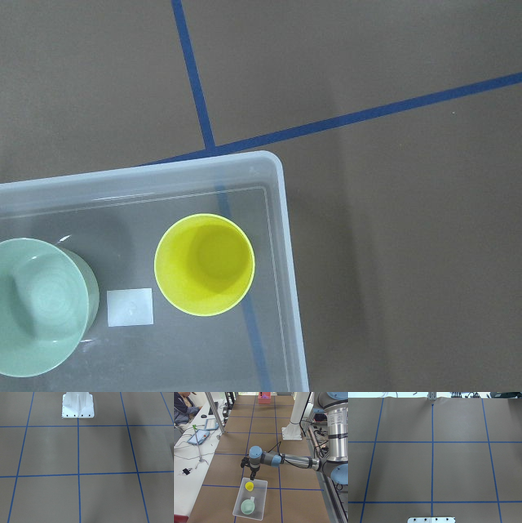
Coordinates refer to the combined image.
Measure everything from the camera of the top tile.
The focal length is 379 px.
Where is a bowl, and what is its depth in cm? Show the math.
Position in the image: (40, 307)
Edge pixels: (49, 244), (49, 370)
Span in the image = 370 - 244 = 126 px
Actual span ≈ 11.5 cm
Distance from the camera = focal length * actual span / span in the image = 379 * 11.5 / 126 = 34.6 cm
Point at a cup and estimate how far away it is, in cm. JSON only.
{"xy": [204, 264], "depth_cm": 36.5}
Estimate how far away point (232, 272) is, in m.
0.360
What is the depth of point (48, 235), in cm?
37.6
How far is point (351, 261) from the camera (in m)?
0.364
